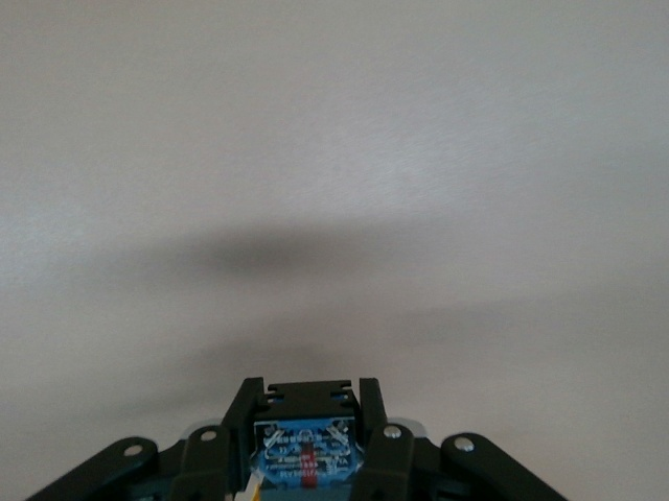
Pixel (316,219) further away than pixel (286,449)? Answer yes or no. yes
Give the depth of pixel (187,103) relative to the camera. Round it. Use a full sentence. In this image, the depth of pixel (187,103) is roughly 0.22m.
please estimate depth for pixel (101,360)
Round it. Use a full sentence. Seen from the camera, pixel (101,360) lies at a depth of 0.24m.
